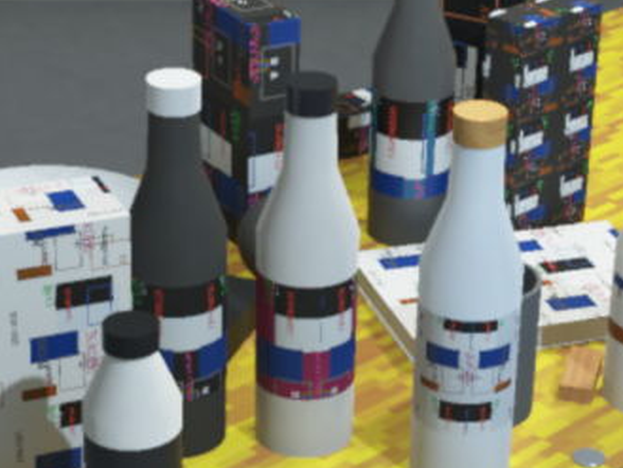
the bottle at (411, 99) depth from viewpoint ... 1.46 metres
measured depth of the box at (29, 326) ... 1.17 metres
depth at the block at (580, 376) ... 1.32 metres
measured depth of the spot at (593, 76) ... 1.51 metres
